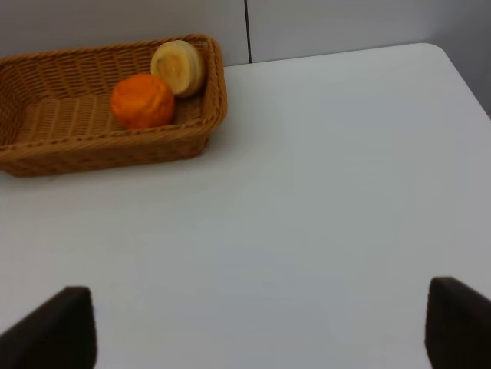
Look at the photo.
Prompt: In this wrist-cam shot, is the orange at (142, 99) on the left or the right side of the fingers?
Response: Aligning the TCP with the orange at (142, 99) requires a shift to the left.

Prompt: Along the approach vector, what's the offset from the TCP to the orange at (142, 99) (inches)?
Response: For the fingertips to be even with the orange at (142, 99), the arm must advance 17 inches.

